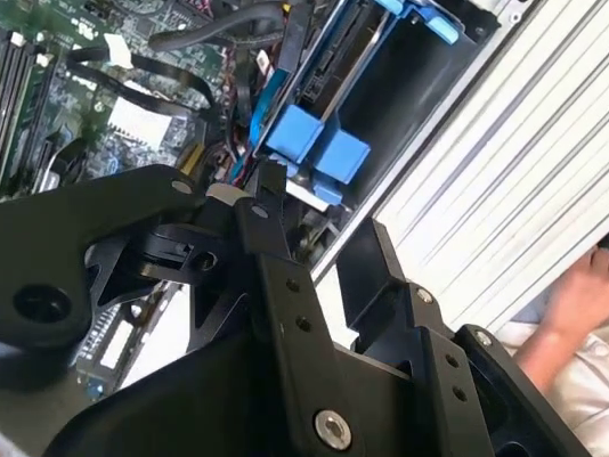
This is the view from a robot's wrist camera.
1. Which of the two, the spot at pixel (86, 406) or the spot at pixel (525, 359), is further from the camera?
the spot at pixel (525, 359)
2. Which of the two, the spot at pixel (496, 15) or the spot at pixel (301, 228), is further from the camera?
the spot at pixel (301, 228)
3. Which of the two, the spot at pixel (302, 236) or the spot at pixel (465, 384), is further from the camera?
the spot at pixel (302, 236)
